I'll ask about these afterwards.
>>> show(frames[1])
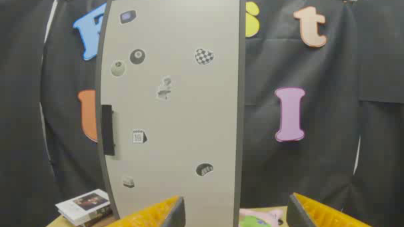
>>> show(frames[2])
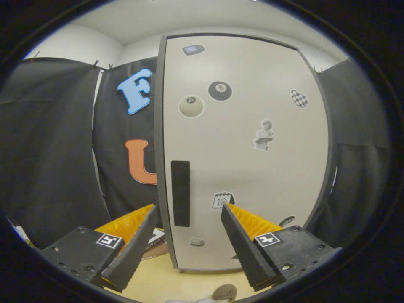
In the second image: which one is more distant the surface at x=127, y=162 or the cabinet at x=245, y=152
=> the surface at x=127, y=162
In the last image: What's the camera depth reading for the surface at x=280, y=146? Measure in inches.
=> 9 in
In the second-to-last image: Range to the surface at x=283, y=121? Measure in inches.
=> 40 in
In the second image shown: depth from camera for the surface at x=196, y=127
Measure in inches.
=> 9 in
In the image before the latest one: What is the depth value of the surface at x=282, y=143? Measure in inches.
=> 40 in
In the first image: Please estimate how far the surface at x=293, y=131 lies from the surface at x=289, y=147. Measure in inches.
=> 4 in
